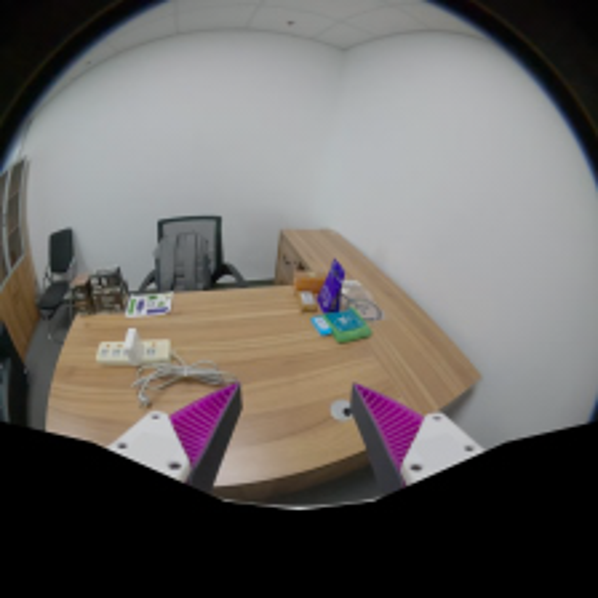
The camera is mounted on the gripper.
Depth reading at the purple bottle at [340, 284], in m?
Approximately 0.83m.
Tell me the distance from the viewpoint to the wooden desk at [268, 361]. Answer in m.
Looks like 0.67m.
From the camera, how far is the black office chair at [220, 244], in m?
Its depth is about 1.34m.
